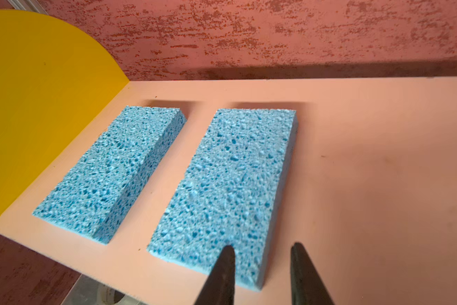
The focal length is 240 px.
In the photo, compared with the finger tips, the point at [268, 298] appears lower.
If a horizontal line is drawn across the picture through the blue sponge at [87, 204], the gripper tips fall below it.
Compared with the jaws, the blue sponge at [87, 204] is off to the left.
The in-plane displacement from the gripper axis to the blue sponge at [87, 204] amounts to 13.0 centimeters left and 4.6 centimeters down.
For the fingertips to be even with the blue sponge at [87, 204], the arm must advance 7.6 centimeters.
